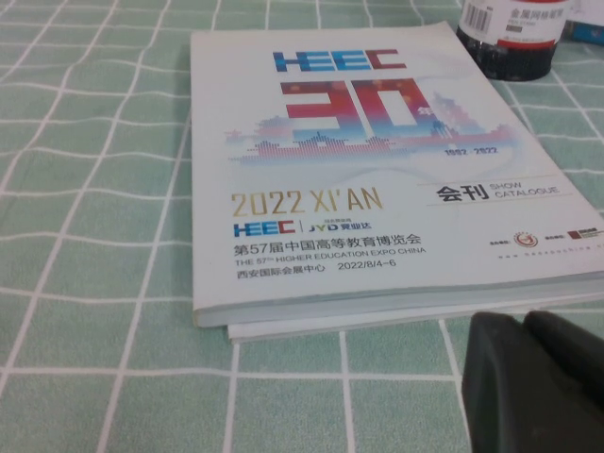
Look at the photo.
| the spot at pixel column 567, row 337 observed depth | 9.9 centimeters |
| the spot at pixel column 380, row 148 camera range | 36.7 centimeters |
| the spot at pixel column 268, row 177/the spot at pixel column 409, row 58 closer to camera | The spot at pixel column 268, row 177 |
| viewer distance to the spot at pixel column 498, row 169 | 35.5 centimeters |
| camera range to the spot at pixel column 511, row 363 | 8.9 centimeters |
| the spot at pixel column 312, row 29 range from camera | 55.5 centimeters |
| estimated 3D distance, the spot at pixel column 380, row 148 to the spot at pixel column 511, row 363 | 28.8 centimeters |
